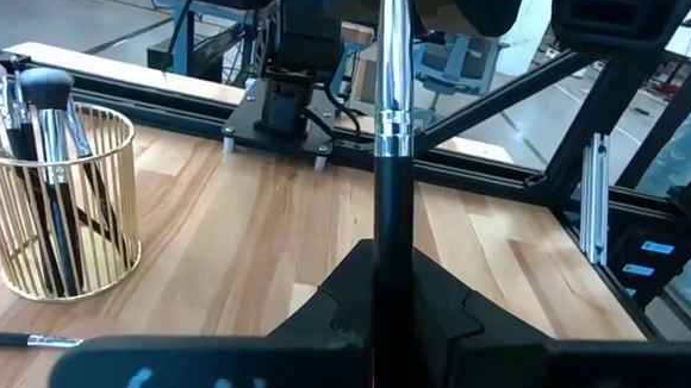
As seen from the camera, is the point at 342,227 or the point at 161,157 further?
the point at 161,157

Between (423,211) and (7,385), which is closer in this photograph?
(7,385)

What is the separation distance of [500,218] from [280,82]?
11.88 inches

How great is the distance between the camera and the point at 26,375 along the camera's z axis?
0.680ft

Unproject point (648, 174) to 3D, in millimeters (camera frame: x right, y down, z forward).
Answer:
(1692, -109, 2093)

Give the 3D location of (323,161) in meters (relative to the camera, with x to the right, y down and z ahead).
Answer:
(-0.025, -0.038, 0.452)

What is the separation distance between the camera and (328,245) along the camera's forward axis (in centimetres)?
34.9

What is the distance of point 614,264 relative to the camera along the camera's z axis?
53.8 cm

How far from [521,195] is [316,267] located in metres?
0.316

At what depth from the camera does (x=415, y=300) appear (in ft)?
0.252

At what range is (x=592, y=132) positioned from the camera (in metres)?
0.448

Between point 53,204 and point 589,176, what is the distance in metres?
0.511

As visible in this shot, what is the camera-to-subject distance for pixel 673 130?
1.938m

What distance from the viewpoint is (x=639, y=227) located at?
513 millimetres

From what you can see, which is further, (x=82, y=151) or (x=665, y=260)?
(x=665, y=260)

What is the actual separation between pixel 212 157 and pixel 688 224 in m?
0.633

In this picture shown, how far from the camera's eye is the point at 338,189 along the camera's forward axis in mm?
432
